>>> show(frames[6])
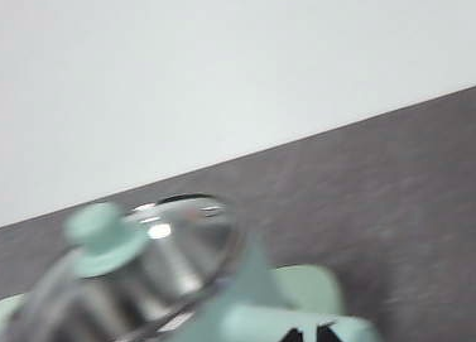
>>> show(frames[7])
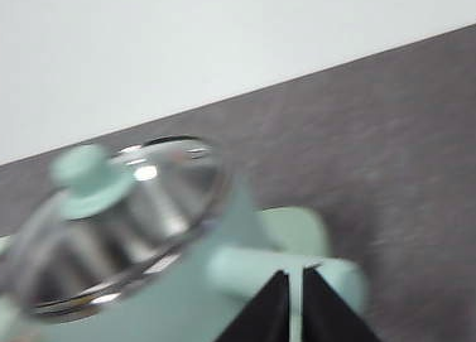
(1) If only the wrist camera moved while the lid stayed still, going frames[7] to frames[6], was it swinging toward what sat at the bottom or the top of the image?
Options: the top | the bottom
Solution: the top
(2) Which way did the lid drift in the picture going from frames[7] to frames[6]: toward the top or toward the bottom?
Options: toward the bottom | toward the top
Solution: toward the bottom
